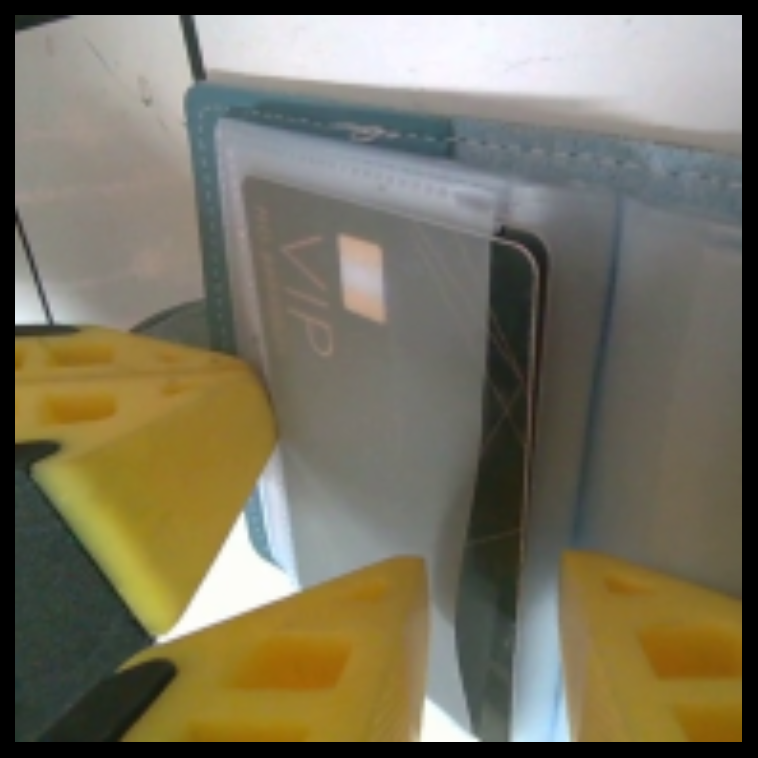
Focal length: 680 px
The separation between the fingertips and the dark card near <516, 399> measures 28 mm.
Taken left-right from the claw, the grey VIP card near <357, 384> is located 20 mm to the left.
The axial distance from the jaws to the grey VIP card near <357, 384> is 22 mm.
